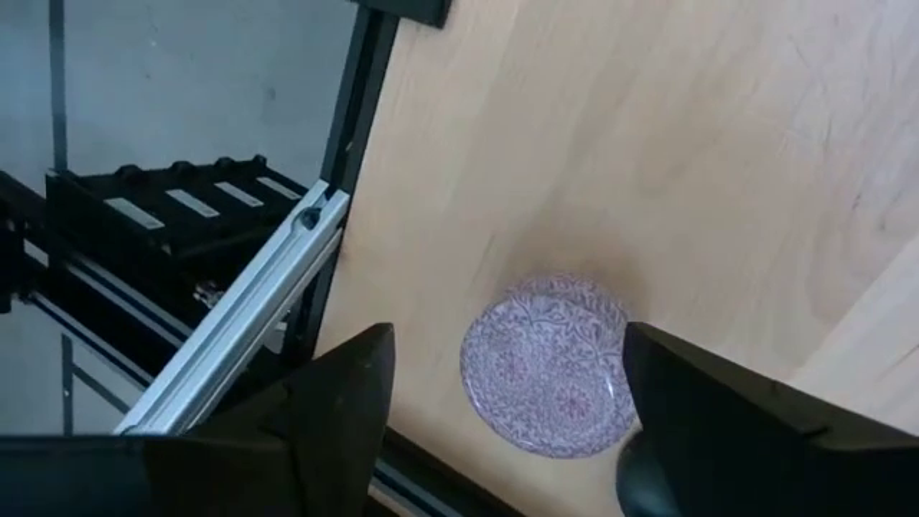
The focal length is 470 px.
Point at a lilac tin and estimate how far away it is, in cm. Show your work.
Location: (553, 387)
Endpoints: (537, 279), (555, 456)
Size in the image = sqrt((555 - 537)^2 + (456 - 279)^2) = 178 px
Physical size: about 6.0 cm
Depth = focal length * physical size / size in the image = 470 * 6.0 / 178 = 15.8 cm
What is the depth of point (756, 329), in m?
0.158
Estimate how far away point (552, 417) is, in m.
0.153
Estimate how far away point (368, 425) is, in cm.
8.7
